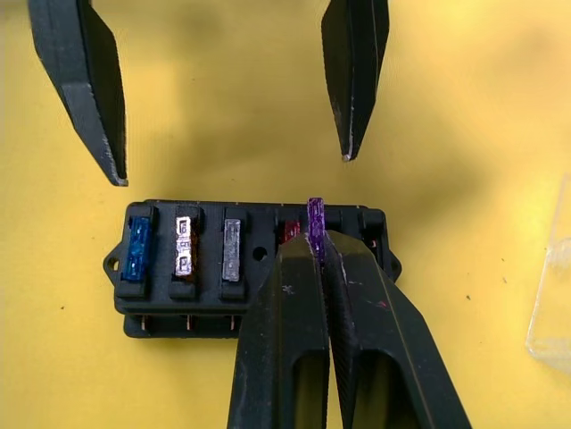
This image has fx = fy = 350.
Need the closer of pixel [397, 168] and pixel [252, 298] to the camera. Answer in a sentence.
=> The closer one is pixel [252, 298].
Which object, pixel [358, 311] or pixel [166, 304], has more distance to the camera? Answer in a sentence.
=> Pixel [166, 304] sits farther back.
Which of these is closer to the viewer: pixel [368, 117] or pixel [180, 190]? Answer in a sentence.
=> Pixel [368, 117] is the nearer one.
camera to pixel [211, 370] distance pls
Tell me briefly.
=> About 12.3 cm.
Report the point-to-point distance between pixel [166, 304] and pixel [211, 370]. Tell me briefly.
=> About 3.4 cm.
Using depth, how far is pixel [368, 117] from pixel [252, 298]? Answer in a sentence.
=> It's about 6.7 cm.
